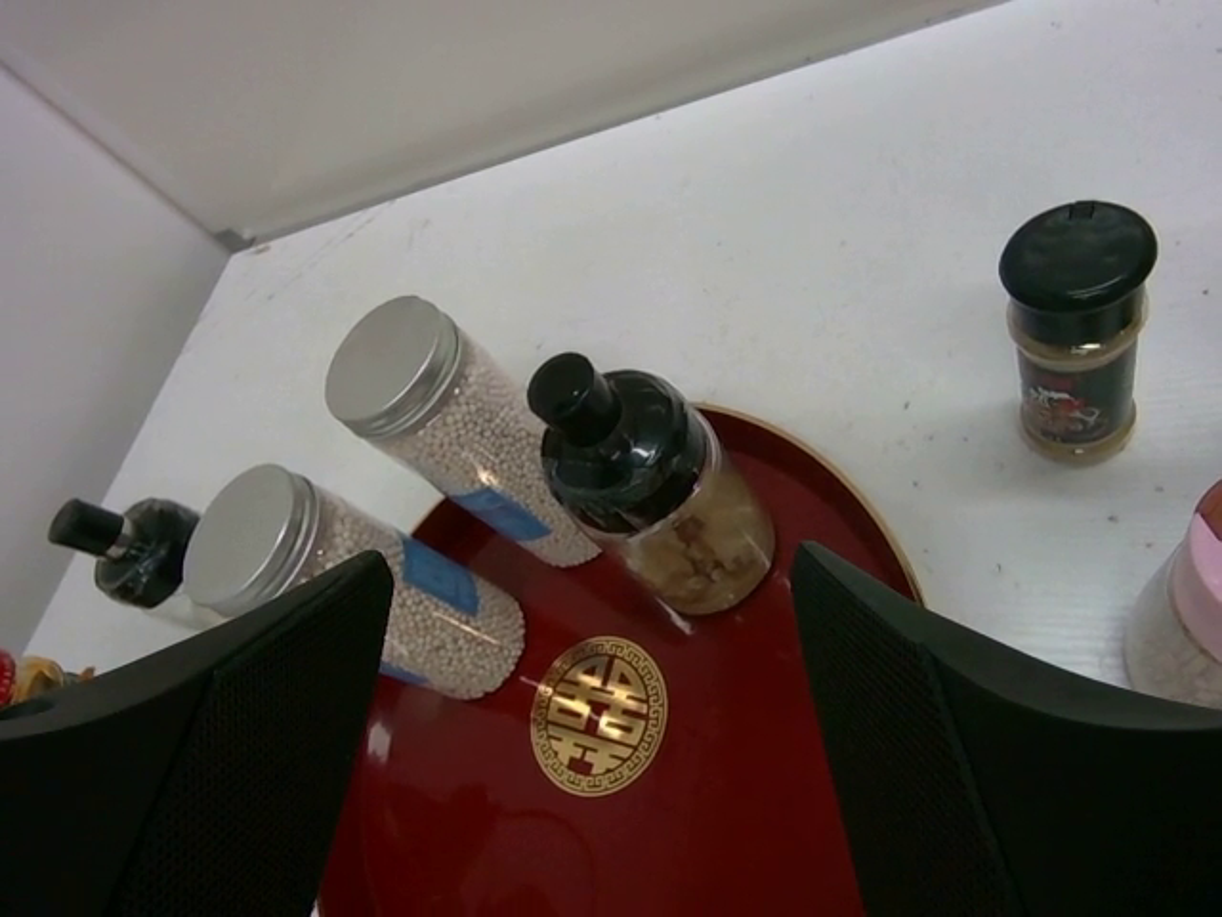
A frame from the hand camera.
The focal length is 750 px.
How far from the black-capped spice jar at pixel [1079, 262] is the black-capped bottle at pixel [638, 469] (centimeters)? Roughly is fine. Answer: It's about 15 cm.
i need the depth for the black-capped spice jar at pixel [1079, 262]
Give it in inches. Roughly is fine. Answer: It's 9 in away.
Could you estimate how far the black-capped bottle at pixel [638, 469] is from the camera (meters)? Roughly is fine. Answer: I'd estimate 0.25 m.
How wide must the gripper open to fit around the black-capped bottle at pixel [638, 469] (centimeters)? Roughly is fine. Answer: Around 6 cm across.
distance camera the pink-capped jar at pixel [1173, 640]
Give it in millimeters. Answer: Close to 203 mm.
